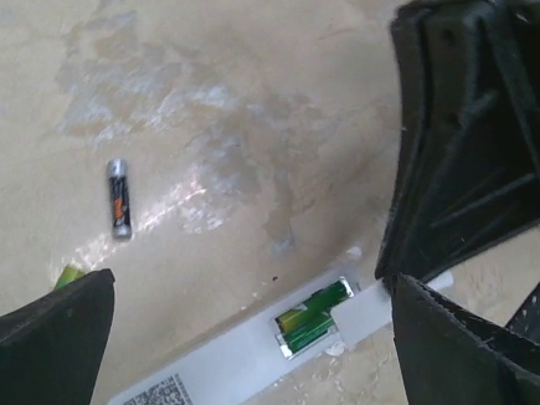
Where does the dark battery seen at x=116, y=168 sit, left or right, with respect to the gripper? Looks like left.
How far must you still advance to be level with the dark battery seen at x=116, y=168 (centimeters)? 10.9 centimeters.
